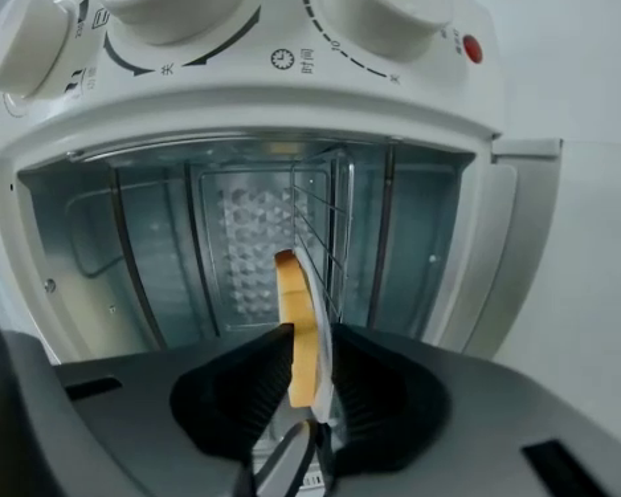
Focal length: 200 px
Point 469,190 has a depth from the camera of 0.08 m.
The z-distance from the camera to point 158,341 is 0.14 m.
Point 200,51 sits 0.03 m from the camera.
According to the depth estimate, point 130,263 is 0.11 m from the camera.
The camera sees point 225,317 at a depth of 0.36 m.
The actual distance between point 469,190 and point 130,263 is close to 0.21 m.
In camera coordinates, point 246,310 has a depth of 0.37 m.
